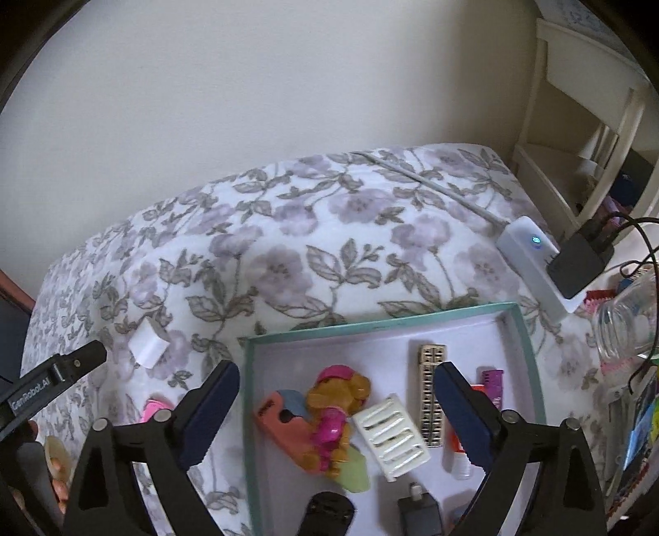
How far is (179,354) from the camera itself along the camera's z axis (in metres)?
0.226

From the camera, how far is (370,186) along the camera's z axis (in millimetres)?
296

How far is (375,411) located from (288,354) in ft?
0.314

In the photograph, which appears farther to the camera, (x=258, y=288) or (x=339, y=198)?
(x=339, y=198)

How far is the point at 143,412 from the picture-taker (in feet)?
0.644

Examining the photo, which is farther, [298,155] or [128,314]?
[298,155]

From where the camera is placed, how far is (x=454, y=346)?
192mm

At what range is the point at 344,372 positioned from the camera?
167mm

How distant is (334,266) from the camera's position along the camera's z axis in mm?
249

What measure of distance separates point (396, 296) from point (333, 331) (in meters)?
0.071

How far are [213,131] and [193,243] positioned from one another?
186 mm

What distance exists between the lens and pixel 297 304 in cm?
23.5

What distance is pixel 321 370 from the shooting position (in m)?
0.200

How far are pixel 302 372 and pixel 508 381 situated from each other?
0.581ft

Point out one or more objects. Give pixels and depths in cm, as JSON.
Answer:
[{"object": "teal tray", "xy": [531, 354], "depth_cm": 15.2}, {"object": "white comb", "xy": [391, 437], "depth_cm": 12.9}]

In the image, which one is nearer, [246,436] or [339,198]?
[246,436]

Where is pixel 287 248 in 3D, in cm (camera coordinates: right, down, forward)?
(-5.0, -4.6, 26.7)

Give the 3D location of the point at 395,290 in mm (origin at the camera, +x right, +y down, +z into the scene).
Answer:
(56, 0, 228)
